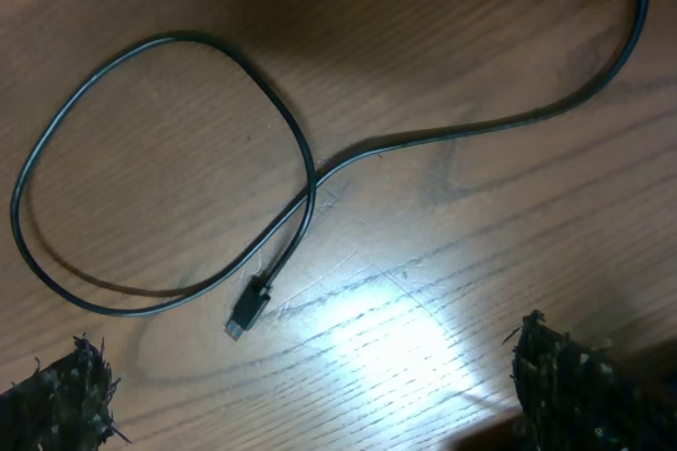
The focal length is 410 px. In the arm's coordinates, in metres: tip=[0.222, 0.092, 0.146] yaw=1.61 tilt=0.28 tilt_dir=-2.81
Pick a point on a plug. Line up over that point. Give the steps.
Plug: pixel (253, 301)
Spot straight below the gripper: (321, 240)
Error right in the image ≈ -0.042 m
Error up in the image ≈ -0.039 m
Image right, in the arm's axes = (cos(yaw), sin(yaw)) = (cos(1.61), sin(1.61)) = (-0.039, 0.999)
Image up, in the arm's axes = (-sin(yaw), cos(yaw)) = (-0.999, -0.039)
Move = error right · image right + error up · image up = -0.042 · (-0.039, 0.999) + (-0.039) · (-0.999, -0.039) = (0.041, -0.040) m
Target = tip + move = (0.222, 0.092) + (0.041, -0.040) = (0.263, 0.052) m
Distance to move = √(0.041² + (-0.040)²) = 0.057 m
Lined up already (within 0.02 m)? 0.057 ≥ 0.02, so no
